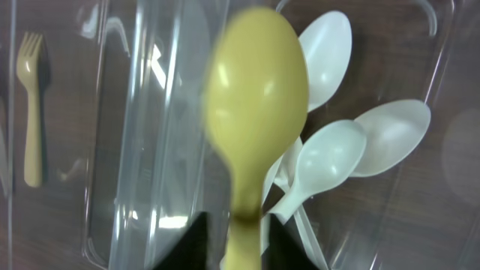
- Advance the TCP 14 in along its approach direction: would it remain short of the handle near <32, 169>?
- No
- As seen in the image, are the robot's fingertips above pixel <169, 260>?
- Yes
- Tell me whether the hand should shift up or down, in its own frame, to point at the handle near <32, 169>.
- Down
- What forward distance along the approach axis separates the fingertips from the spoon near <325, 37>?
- 3.5 in
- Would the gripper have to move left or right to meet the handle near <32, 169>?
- Left
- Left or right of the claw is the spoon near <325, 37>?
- Right
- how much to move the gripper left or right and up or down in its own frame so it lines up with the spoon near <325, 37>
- 2.1 in right; 2.5 in up
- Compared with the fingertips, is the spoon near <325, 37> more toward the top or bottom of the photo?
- Top
